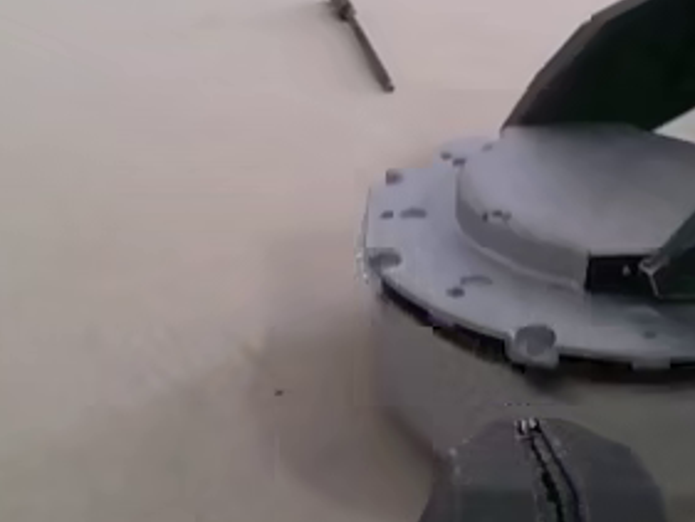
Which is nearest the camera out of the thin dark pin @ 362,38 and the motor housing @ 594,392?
Looks like the motor housing.
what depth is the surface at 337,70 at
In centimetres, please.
That's 28.6 cm.
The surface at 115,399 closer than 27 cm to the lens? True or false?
True.
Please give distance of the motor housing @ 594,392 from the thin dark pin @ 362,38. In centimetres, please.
I get 18.5 cm.
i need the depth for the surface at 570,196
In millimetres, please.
Approximately 173 mm.
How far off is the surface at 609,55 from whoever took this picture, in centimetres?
Roughly 19.7 cm from the viewpoint.
